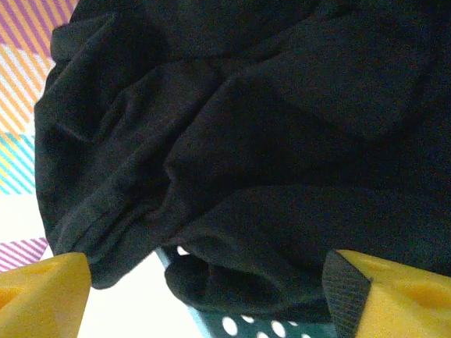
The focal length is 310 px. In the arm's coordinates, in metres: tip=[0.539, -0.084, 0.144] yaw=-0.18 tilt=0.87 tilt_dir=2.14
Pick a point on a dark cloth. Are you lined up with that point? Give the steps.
Dark cloth: at (253, 115)
Spot straight below the gripper: (250, 253)
Offset right in the picture ≈ -0.011 m
Offset up in the picture ≈ 0.059 m
Picture right, in the arm's axes = (cos(yaw), sin(yaw)) = (cos(-0.18), sin(-0.18)) = (0.984, -0.179)
Picture up, in the arm's axes = (-sin(yaw), cos(yaw)) = (0.179, 0.984)
Move = offset right × picture right + offset up × picture up = -0.011 × (0.984, -0.179) + 0.059 × (0.179, 0.984) = (0.000, 0.060) m
Goal = tip + move = (0.539, -0.084) + (0.000, 0.060) = (0.539, -0.024) m
Length of the move = √(0.000² + 0.060²) = 0.060 m
Lined up (within 0.02 m)? 0.060 ≥ 0.02, so no
